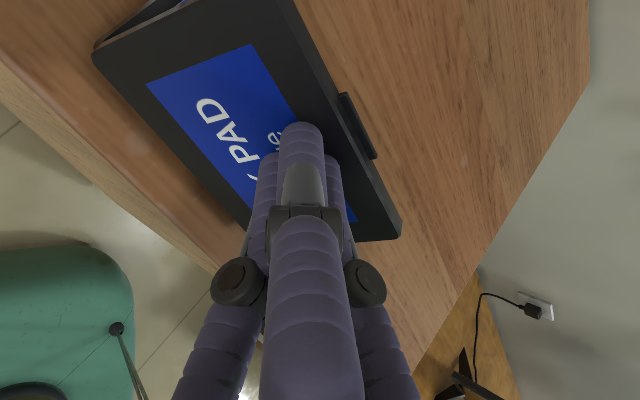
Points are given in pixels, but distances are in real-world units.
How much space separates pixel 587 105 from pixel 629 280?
0.418m

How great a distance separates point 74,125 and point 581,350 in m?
1.323

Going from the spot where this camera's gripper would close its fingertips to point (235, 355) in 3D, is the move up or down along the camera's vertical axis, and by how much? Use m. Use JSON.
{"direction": "down", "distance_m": 0.042}

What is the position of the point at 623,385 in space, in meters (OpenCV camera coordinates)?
(0.824, 0.504, 1.107)

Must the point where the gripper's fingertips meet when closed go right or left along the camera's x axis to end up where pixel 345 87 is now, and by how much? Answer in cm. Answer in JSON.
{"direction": "right", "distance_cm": 2.1}

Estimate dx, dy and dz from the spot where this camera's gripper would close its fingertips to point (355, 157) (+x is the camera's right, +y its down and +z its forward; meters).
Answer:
(0.018, -0.007, 0.006)

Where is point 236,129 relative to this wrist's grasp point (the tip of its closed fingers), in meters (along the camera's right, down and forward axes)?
(-0.022, -0.017, 0.009)

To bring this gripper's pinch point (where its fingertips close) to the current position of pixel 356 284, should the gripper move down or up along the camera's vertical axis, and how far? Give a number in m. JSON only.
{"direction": "down", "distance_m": 0.028}

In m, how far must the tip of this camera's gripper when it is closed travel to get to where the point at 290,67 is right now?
0.034

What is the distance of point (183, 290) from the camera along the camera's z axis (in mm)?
1104

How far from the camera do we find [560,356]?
1.218m

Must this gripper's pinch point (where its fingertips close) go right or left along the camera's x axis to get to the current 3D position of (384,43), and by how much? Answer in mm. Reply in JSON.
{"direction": "right", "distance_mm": 45}

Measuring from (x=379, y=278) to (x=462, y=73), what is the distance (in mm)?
254

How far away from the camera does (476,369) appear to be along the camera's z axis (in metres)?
1.265

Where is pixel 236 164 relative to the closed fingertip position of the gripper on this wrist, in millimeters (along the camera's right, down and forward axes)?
(-25, -6, 23)

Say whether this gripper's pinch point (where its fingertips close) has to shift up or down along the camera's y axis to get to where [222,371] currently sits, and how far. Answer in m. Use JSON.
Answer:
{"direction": "down", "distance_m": 0.045}

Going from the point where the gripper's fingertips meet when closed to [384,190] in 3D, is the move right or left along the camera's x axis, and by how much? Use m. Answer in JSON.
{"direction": "right", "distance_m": 0.031}

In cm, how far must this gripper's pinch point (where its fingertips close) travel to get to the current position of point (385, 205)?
3.9

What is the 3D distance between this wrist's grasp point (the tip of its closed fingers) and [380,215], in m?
0.042

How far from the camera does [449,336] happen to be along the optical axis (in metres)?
1.087
